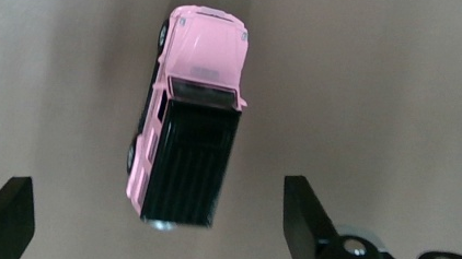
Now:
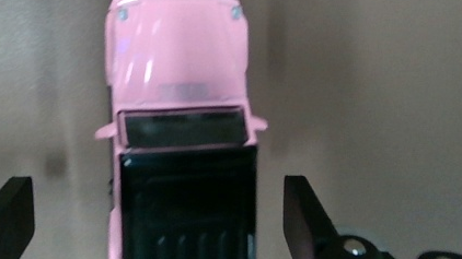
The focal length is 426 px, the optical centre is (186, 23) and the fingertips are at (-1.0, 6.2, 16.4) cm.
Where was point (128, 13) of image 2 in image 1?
[185, 22]
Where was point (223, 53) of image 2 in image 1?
[232, 57]
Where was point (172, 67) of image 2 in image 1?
[202, 58]
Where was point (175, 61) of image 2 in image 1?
[205, 56]
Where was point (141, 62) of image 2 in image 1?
[186, 51]
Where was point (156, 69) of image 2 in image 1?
[193, 57]
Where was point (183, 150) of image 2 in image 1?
[202, 104]
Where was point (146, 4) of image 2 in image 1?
[196, 20]
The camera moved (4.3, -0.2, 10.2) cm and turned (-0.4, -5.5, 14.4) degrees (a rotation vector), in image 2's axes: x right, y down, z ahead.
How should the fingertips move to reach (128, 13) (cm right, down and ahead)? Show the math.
Match in image 1: (185, 22)
Lens distortion: small
Corrected for the turn = (185, 22) rotated by (0.4, 5.5, -14.4) degrees = (225, 14)
Parallax in x = 225 - 128 = 97 px
Pixels from centre = 225 - 186 = 39 px
Depth = (focal length * move right - pixels from centre * move ahead) / parallax = (426 * 4.3 - 39 * 10.2) / 97 = (1831.8 - 397.8) / 97 = 1434 / 97 = 14.8 cm
Right of the camera = (x - centre x) * depth / focal length = (128 - 186) * 14.8 / 426 = -2.0 cm
Down from the camera = (y - centre y) * depth / focal length = (13 - 23) * 14.8 / 426 = -0.3 cm
From the fingertips = (right, down, depth) - fingertips = (-2.0, -0.3, 14.8) - (-1.0, 6.2, 16.4) = (-1.0, -6.5, -1.6) cm
Between the fingers? no
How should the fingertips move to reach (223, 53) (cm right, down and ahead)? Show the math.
Match in image 1: (232, 57)
Lens distortion: small
Corrected for the turn = (232, 57) rotated by (0.4, 5.5, -14.4) degrees = (280, 37)
Parallax in x = 280 - 223 = 57 px
Pixels from centre = 280 - 186 = 94 px
Depth = (focal length * move right - pixels from centre * move ahead) / parallax = (426 * 4.3 - 94 * 10.2) / 57 = (1831.8 - 958.8) / 57 = 873 / 57 = 15.3 cm
Right of the camera = (x - centre x) * depth / focal length = (223 - 186) * 15.3 / 426 = 1.3 cm
Down from the camera = (y - centre y) * depth / focal length = (53 - 23) * 15.3 / 426 = 1.1 cm
From the fingertips = (right, down, depth) - fingertips = (1.3, 1.1, 15.3) - (-1.0, 6.2, 16.4) = (2.3, -5.1, -1.1) cm
Between the fingers? no
